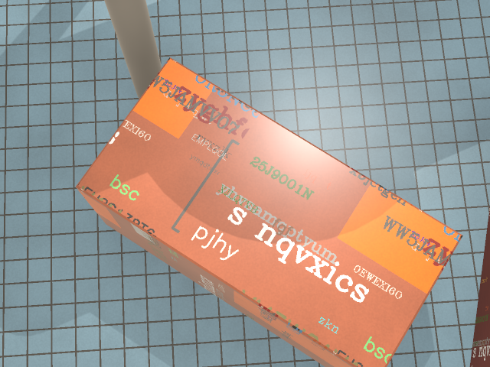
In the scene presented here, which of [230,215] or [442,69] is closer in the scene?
[230,215]

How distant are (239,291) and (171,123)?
2.77 inches

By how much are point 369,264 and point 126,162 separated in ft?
0.33

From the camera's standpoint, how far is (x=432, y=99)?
379 mm

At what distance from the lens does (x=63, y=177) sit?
1.206 ft

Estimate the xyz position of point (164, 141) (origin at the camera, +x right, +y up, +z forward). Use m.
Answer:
(-0.031, 0.016, 0.297)

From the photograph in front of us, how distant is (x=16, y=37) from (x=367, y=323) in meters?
0.23

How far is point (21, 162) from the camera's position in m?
0.37

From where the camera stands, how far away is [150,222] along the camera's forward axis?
0.29 meters

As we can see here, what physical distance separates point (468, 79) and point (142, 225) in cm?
18.8

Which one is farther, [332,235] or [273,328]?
[273,328]

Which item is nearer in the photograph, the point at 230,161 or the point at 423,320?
the point at 230,161

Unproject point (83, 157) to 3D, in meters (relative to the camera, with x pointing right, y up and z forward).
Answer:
(-0.077, 0.012, 0.370)

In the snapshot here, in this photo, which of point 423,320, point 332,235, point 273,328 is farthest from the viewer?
point 423,320

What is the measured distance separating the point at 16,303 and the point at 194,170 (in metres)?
0.12

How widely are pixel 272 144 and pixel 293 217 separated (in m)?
0.03

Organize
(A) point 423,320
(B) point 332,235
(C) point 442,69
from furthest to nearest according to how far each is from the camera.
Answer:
(C) point 442,69
(A) point 423,320
(B) point 332,235

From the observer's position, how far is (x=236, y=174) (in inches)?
11.58

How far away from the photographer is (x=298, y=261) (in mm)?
286

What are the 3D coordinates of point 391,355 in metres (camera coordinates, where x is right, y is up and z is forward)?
(0.053, -0.062, 0.278)

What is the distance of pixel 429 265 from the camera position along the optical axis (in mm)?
286

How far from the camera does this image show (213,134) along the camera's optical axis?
0.30m

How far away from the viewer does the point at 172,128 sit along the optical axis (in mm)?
299
